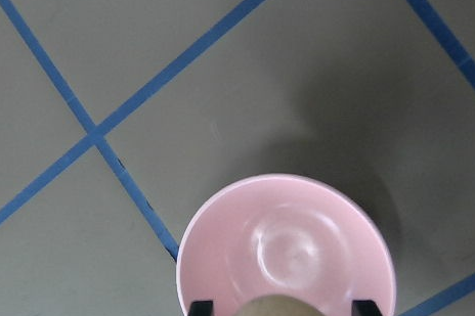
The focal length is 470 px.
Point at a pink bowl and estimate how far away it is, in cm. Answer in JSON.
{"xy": [277, 233], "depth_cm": 34.0}
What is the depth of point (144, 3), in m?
0.356
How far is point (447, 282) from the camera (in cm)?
32.1
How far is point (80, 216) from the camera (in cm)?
38.7
